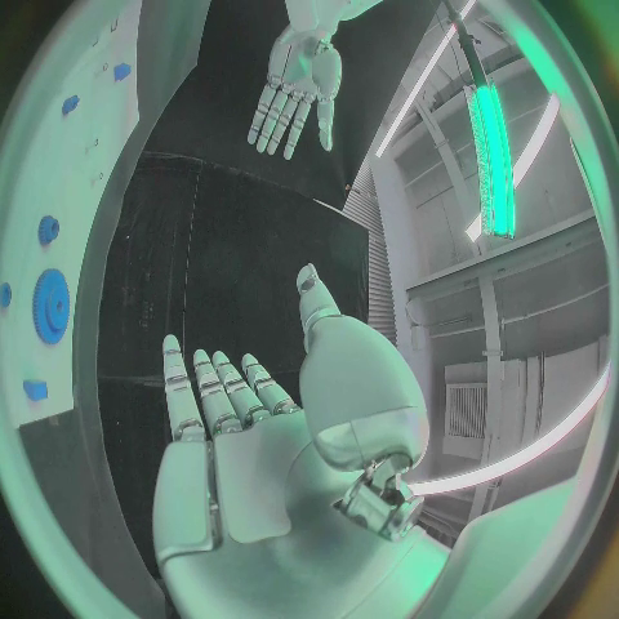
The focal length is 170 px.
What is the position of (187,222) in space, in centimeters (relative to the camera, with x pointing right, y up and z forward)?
(-52.7, 31.6, 65.4)

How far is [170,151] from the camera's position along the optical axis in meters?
0.580

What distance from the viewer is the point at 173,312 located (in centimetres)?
61.8

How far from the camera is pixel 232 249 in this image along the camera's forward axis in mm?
748

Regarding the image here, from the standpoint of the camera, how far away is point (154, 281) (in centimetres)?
56.7

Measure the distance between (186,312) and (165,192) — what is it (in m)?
0.467

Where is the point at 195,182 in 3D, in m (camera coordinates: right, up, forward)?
(-0.530, 0.498, 0.671)

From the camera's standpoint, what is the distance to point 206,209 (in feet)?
2.300

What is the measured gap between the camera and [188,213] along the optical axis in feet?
2.153

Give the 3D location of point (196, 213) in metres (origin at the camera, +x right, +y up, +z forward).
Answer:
(-0.495, 0.356, 0.674)

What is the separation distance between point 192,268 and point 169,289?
0.412 ft

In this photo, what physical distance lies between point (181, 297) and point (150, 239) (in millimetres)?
255

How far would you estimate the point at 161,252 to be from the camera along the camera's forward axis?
1.922ft

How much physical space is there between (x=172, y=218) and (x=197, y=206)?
0.130 metres

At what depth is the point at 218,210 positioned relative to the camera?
725mm

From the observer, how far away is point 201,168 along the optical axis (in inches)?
27.05
